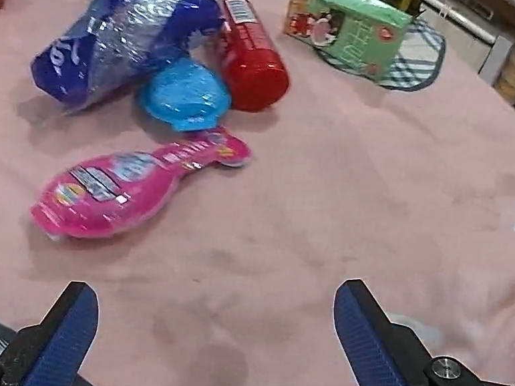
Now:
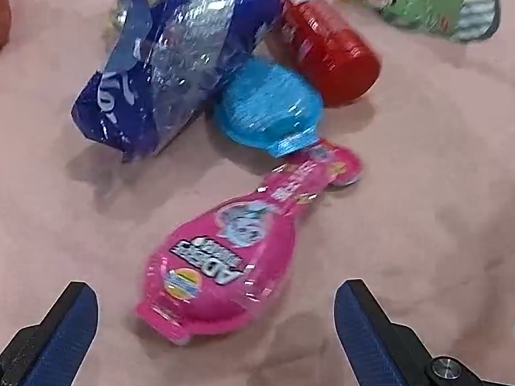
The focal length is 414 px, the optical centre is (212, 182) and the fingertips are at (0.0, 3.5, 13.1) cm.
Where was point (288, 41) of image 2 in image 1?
[221, 51]
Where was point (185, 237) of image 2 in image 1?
[83, 166]
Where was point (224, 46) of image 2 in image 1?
[158, 37]
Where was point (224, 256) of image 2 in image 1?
[106, 182]
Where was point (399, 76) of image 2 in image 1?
[311, 100]
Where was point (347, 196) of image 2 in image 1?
[230, 176]
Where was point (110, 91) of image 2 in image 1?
[62, 51]
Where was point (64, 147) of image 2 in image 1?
[19, 92]
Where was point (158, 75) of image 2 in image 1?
[99, 45]
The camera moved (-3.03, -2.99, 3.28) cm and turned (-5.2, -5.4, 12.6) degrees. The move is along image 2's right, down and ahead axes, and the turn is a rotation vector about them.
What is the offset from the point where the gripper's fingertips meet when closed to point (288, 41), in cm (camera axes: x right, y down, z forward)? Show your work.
Same point in image 1: (221, 51)
Lens distortion: too large to triangulate
Depth ≈ 19.7 cm
Right of the camera ≈ 3.9 cm
Down from the camera ≈ -7.1 cm
Offset = (right, down, depth) - fingertips = (3.9, -7.1, 19.7) - (0.0, 3.5, 13.1) = (3.9, -10.6, 6.6) cm
Is that point where the fingertips would close? no
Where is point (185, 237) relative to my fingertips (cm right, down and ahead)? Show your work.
Same point in image 1: (83, 166)
Lens distortion: small
Without the rotation = (83, 166) rotated by (5.2, 5.4, -12.6) degrees = (120, 153)
Parallax in y = 153 - 237 = -84 px
Pixels from centre = 153 - 182 = -29 px
Depth = (focal length × move down - pixels from centre × move ahead) / parallax = (414 × (-2.99) - (-29) × 3.28) / (-84) = (-1237.86 - (-95.12)) / (-84) = -1142.74 / (-84) = 13.6 cm
Right of the camera = (x - centre x) × depth / focal length = (185 - 212) × 13.6 / 414 = -0.9 cm
Down from the camera = (y - centre y) × depth / focal length = (237 - 182) × 13.6 / 414 = 1.8 cm
Offset = (right, down, depth) - fingertips = (-0.9, 1.8, 13.6) - (0.0, 3.5, 13.1) = (-0.9, -1.7, 0.5) cm
Is that point where the fingertips would close? maybe
